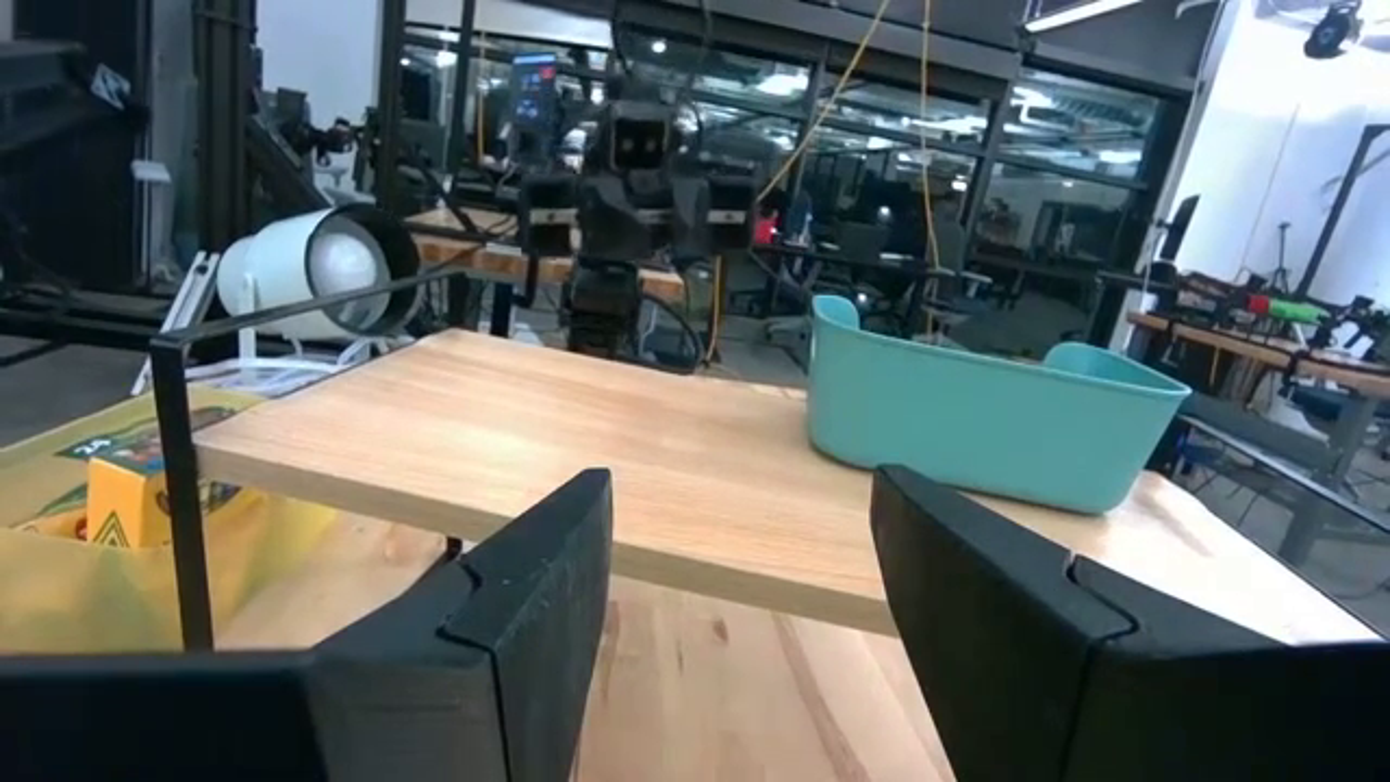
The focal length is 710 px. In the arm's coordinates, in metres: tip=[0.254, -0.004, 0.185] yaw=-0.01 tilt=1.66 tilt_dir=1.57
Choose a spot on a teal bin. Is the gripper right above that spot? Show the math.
Teal bin: at (1034, 433)
Spot straight below the gripper: below the picture
Error right in the picture ≈ 0.137 m
Error up in the picture ≈ 0.177 m
Picture right, in the arm's axes = (cos(yaw), sin(yaw)) = (cos(-0.01), sin(-0.01)) = (1.000, -0.010)
Picture up, in the arm's axes = (-sin(yaw), cos(yaw)) = (0.010, 1.000)
Move = error right × picture right + error up × picture up = 0.137 × (1.000, -0.010) + 0.177 × (0.010, 1.000) = (0.139, 0.176) m
New position = tip + move = (0.254, -0.004) + (0.139, 0.176) = (0.393, 0.172) m
Distance to move = √(0.139² + 0.176²) = 0.224 m
Lined up (within 0.02 m)? 0.224 ≥ 0.02, so no
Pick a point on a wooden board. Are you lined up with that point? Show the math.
Wooden board: at (437, 437)
Spot straight below the gripper: below the picture
Error right in the picture ≈ -0.100 m
Error up in the picture ≈ 0.154 m
Picture right, in the arm's axes = (cos(yaw), sin(yaw)) = (cos(-0.01), sin(-0.01)) = (1.000, -0.010)
Picture up, in the arm's axes = (-sin(yaw), cos(yaw)) = (0.010, 1.000)
Move = error right × picture right + error up × picture up = -0.100 × (1.000, -0.010) + 0.154 × (0.010, 1.000) = (-0.098, 0.155) m
New position = tip + move = (0.254, -0.004) + (-0.098, 0.155) = (0.156, 0.151) m
Distance to move = √((-0.098)² + 0.155²) = 0.183 m
Lined up (within 0.02 m)? 0.183 ≥ 0.02, so no
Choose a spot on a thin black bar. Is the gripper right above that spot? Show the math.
Thin black bar: at (170, 344)
Spot straight below the gripper: below the picture
Error right in the picture ≈ -0.173 m
Error up in the picture ≈ 0.117 m
Picture right, in the arm's axes = (cos(yaw), sin(yaw)) = (cos(-0.01), sin(-0.01)) = (1.000, -0.010)
Picture up, in the arm's axes = (-sin(yaw), cos(yaw)) = (0.010, 1.000)
Move = error right × picture right + error up × picture up = -0.173 × (1.000, -0.010) + 0.117 × (0.010, 1.000) = (-0.172, 0.119) m
New position = tip + move = (0.254, -0.004) + (-0.172, 0.119) = (0.082, 0.115) m
Distance to move = √((-0.172)² + 0.119²) = 0.209 m
Lined up (within 0.02 m)? 0.209 ≥ 0.02, so no
